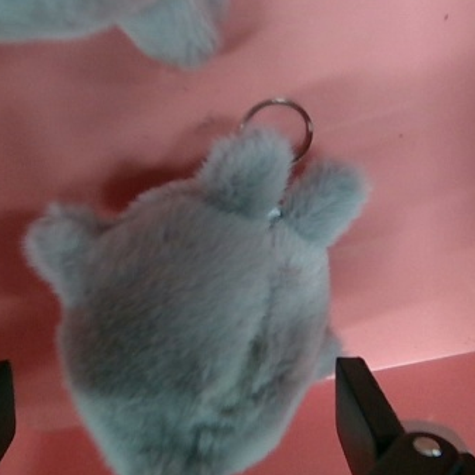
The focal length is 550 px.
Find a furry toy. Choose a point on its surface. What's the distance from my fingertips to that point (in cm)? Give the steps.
Where the fingertips would meet: pixel (174, 368), depth ≈ 16.4 cm
Furry toy: pixel (196, 340), depth ≈ 13.6 cm
Forward = object depth - fingertip depth = 13.6 - 16.4 = -2.8 cm
Right of the fingertips ≈ 0.7 cm
Down from the fingertips ≈ -1.7 cm
Straight-line distance = √(forward² + right² + down²) = √((-2.8)² + 0.7² + (-1.7)²) = 3.3 cm
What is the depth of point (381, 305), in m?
0.218
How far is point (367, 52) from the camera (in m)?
0.171
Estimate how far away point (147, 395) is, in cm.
13.7
